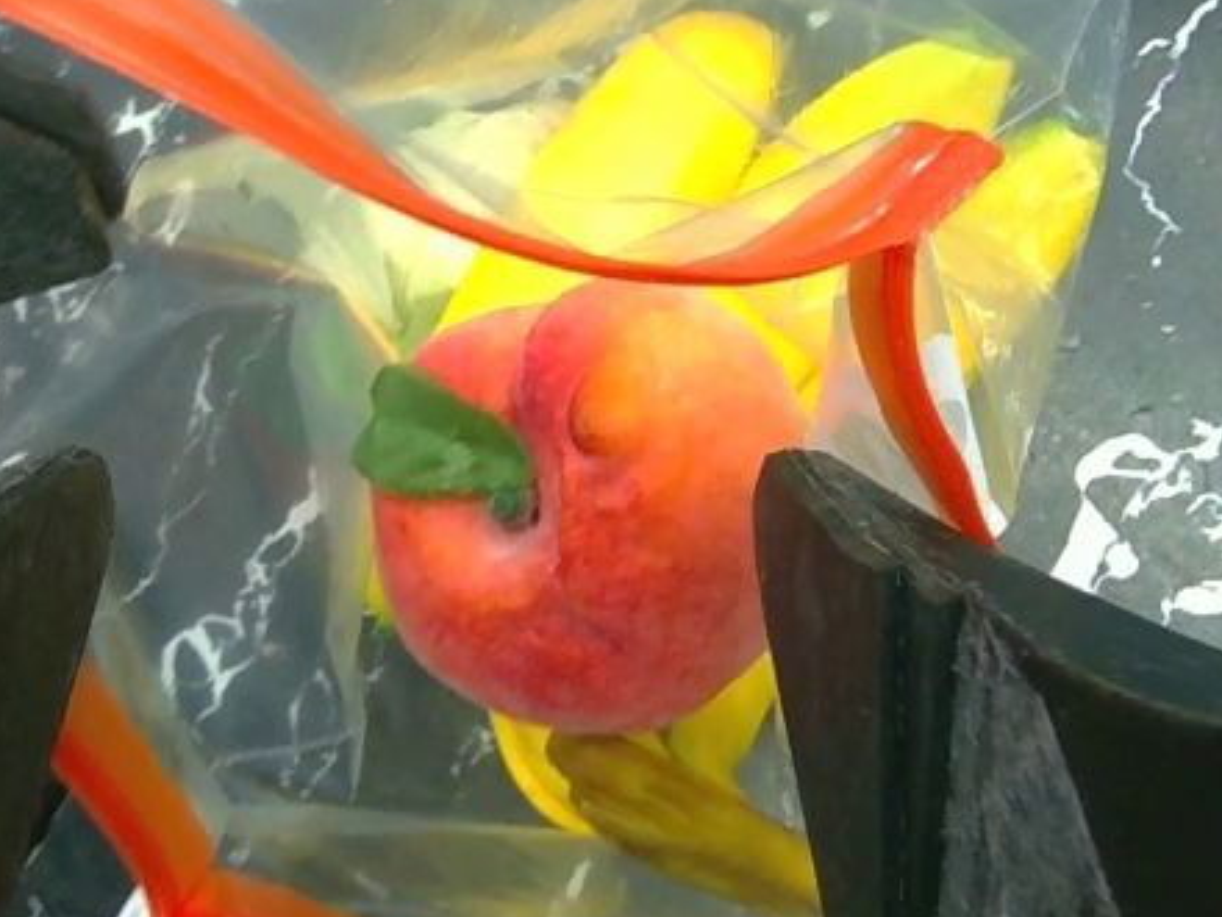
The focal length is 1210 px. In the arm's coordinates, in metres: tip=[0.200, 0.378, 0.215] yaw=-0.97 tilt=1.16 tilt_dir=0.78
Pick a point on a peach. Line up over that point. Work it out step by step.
Peach: pixel (570, 593)
Going straight down, the gripper lands at: (480, 489)
Offset right in the image ≈ 0.011 m
Offset up in the image ≈ -0.014 m
Image right, in the arm's axes = (cos(yaw), sin(yaw)) = (cos(-0.97), sin(-0.97)) = (0.565, -0.825)
Image up, in the arm's axes = (-sin(yaw), cos(yaw)) = (0.825, 0.565)
Move = offset right × image right + offset up × image up = 0.011 × (0.565, -0.825) + (-0.014) × (0.825, 0.565) = (-0.005, -0.017) m
New position = tip + move = (0.200, 0.378) + (-0.005, -0.017) = (0.195, 0.361) m
Distance to move = √((-0.005)² + (-0.017)²) = 0.018 m
Lined up before the move (within 0.02 m)? 0.018 < 0.02, so yes
